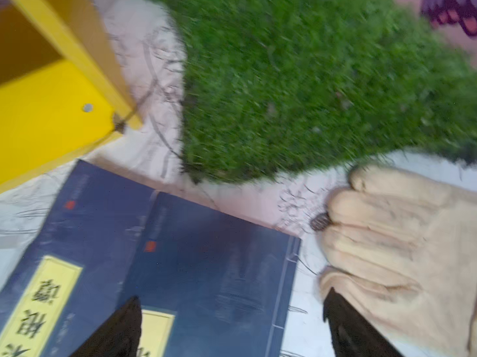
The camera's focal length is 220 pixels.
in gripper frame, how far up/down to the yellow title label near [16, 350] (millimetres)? Down 94 millimetres.
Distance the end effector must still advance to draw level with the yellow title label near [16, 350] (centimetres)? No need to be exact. Around 3 centimetres.
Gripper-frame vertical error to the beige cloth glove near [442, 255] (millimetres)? Down 48 millimetres.
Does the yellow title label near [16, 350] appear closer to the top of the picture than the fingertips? No.
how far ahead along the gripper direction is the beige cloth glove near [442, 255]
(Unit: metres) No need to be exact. Around 0.08 metres.
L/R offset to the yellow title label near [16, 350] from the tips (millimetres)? Left 167 millimetres.
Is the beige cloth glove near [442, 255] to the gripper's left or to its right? Right.
